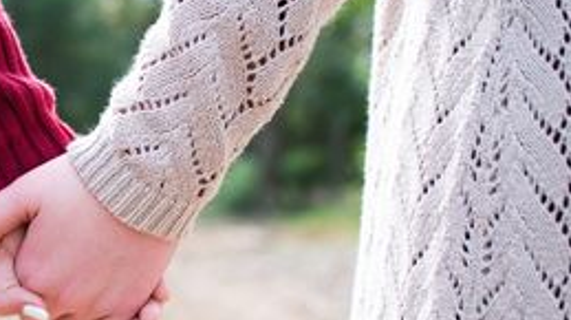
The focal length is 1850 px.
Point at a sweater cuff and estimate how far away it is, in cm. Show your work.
Pixel: (128, 188)
Opposite edges: (71, 144), (186, 232)
Apparent size = sqrt((186 - 71)^2 + (232 - 144)^2) = 145 px
True size ≈ 8.5 cm
Depth = focal length * true size / apparent size = 1850 * 8.5 / 145 = 108.4 cm
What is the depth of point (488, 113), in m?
0.969
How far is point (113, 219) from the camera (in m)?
1.090
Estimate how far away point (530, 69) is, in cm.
95.8
